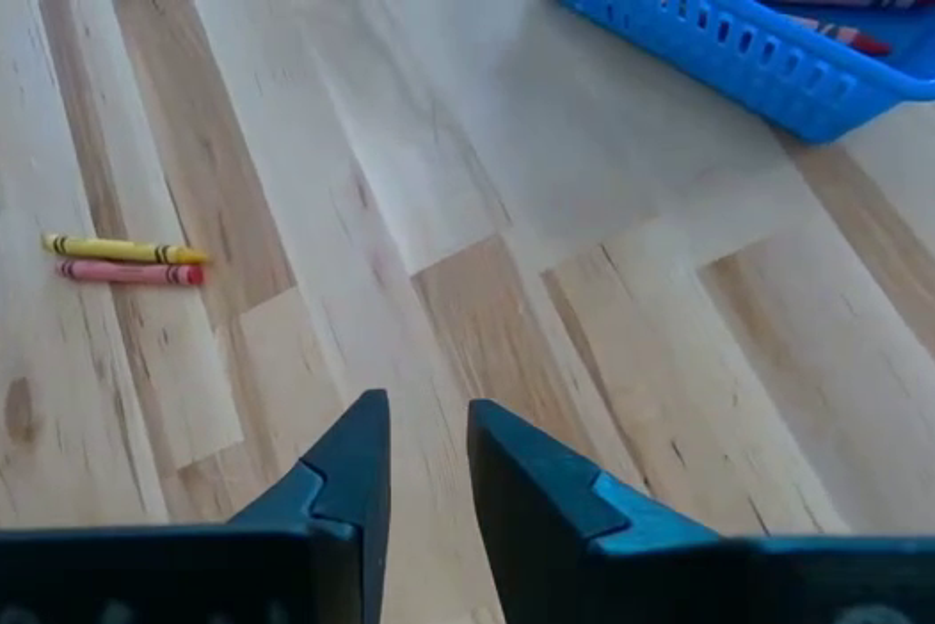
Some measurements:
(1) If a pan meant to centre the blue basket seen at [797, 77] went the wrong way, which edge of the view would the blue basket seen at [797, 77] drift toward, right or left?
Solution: Right
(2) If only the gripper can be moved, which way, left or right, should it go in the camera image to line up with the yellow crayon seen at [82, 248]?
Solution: Left
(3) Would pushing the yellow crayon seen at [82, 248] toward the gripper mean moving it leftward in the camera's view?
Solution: No
